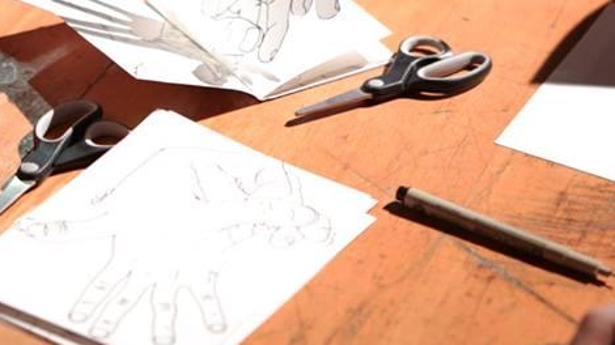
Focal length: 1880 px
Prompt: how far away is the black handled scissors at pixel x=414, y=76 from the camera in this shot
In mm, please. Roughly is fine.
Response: 1159 mm

